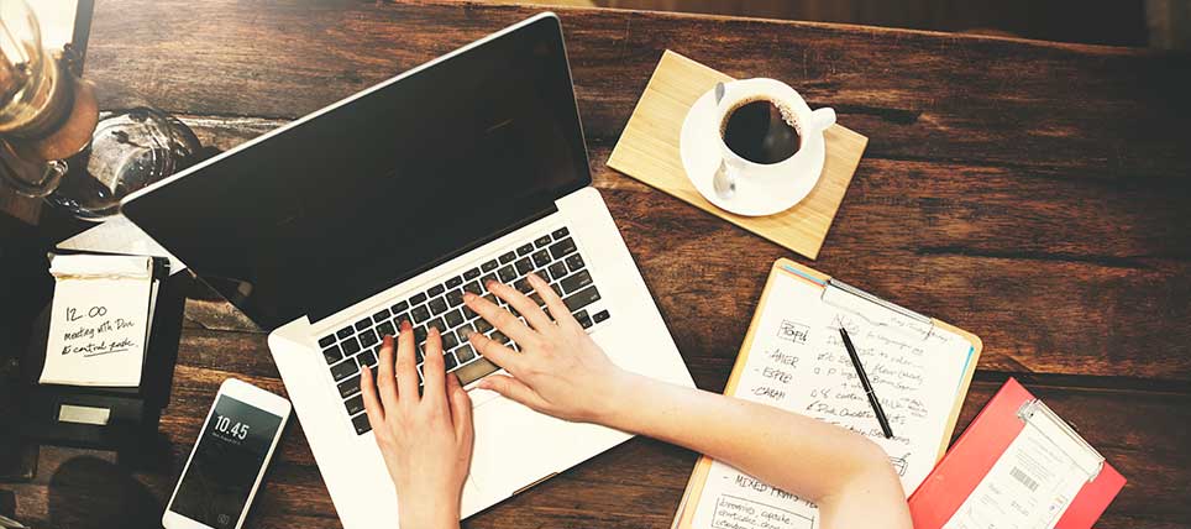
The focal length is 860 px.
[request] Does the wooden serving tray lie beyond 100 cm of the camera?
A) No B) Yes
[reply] A
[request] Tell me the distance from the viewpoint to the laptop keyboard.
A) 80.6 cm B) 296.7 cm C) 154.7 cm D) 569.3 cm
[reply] A
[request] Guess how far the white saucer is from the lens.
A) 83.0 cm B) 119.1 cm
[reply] A
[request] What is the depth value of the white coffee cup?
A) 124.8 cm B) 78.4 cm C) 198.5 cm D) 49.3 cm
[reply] B
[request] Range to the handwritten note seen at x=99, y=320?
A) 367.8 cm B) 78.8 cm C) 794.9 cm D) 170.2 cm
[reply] B
